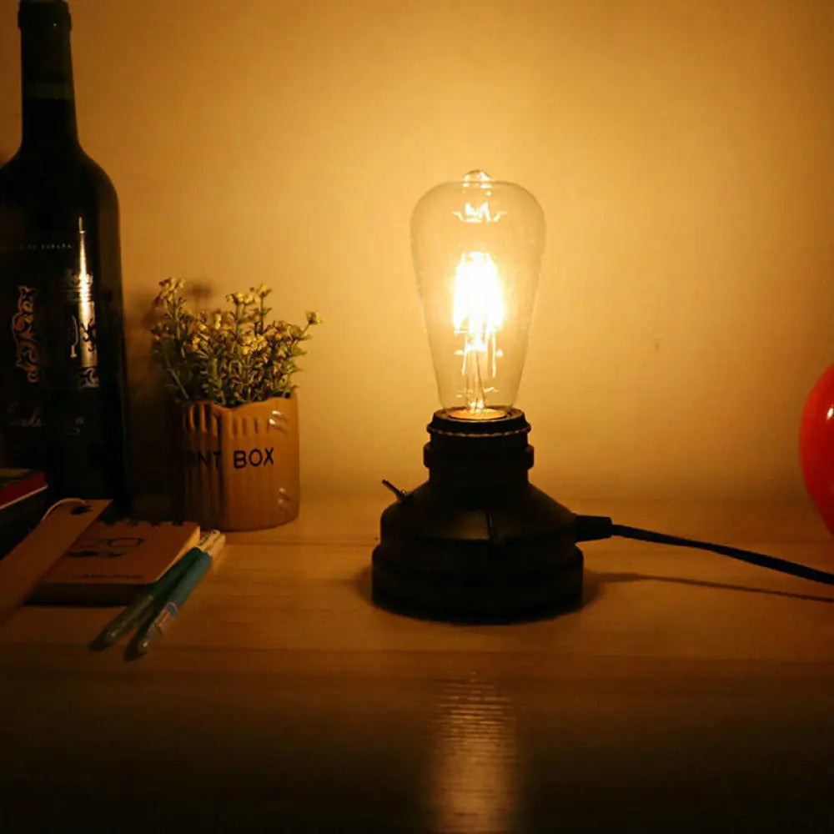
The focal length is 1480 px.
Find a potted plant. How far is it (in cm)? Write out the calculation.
Position in the image: (231, 408)
Edges: (226, 298), (246, 528)
Apparent span = sqrt((246 - 226)^2 + (528 - 298)^2) = 231 px
Physical span: about 12.7 cm
Distance from the camera = focal length * physical span / apparent span = 1480 * 12.7 / 231 = 81.4 cm
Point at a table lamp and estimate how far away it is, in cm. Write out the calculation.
Position in the image: (479, 424)
Edges: (475, 618), (479, 171)
Apparent span = sqrt((479 - 475)^2 + (618 - 171)^2) = 447 px
Physical span: about 21.4 cm
Distance from the camera = focal length * physical span / apparent span = 1480 * 21.4 / 447 = 70.9 cm
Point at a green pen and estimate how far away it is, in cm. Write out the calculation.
Position in the image: (154, 593)
Edges: (102, 644), (218, 531)
Apparent span = sqrt((218 - 102)^2 + (644 - 531)^2) = 162 px
Physical span: about 7.5 cm
Distance from the camera = focal length * physical span / apparent span = 1480 * 7.5 / 162 = 68.5 cm
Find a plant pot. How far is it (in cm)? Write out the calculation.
Position in the image: (238, 464)
Edges: (196, 520), (293, 394)
Apparent span = sqrt((293 - 196)^2 + (520 - 394)^2) = 159 px
Physical span: about 8.7 cm
Distance from the camera = focal length * physical span / apparent span = 1480 * 8.7 / 159 = 81.0 cm
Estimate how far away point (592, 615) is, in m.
0.688
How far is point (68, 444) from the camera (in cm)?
81.5
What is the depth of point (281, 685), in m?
0.616
